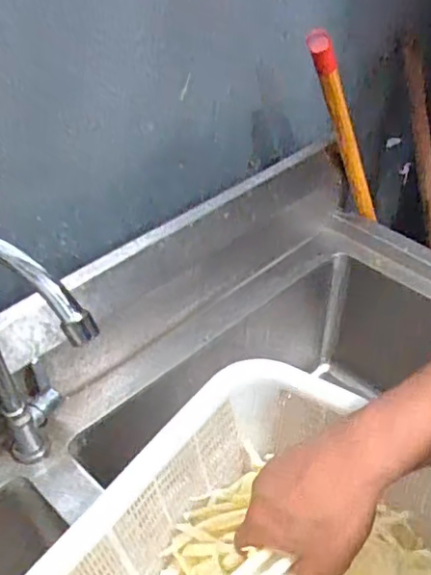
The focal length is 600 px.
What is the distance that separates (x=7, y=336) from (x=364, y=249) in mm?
506

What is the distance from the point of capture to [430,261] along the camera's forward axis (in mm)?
863

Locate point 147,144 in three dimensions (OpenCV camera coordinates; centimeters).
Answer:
(-8.2, -16.7, 79.2)

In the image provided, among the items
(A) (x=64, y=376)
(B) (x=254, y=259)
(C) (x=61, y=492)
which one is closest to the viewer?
(C) (x=61, y=492)

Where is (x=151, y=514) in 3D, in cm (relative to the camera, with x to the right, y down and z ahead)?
(-5.3, 19.1, 47.6)

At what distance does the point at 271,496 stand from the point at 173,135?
0.538 meters

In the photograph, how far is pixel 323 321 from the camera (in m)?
0.969

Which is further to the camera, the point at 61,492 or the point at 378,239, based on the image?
the point at 378,239

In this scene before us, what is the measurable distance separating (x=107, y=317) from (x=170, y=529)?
0.960ft

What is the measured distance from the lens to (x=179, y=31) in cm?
74.7

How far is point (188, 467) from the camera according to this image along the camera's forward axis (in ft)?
1.672

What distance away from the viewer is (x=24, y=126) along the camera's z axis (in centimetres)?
68.5

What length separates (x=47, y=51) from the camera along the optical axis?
0.668 m

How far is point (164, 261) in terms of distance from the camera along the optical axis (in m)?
0.739

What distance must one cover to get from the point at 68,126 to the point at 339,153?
0.372 meters

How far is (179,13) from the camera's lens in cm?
73.1

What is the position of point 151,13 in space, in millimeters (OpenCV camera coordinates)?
(-65, -282, 708)

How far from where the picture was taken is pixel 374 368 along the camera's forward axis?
1101 millimetres

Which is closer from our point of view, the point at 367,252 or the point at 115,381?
the point at 115,381

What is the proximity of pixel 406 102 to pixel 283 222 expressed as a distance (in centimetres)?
32.8

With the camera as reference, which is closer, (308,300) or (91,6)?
(91,6)

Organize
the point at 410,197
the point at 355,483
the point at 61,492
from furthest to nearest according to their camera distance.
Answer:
the point at 410,197 → the point at 61,492 → the point at 355,483

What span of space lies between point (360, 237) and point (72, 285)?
1.439 ft
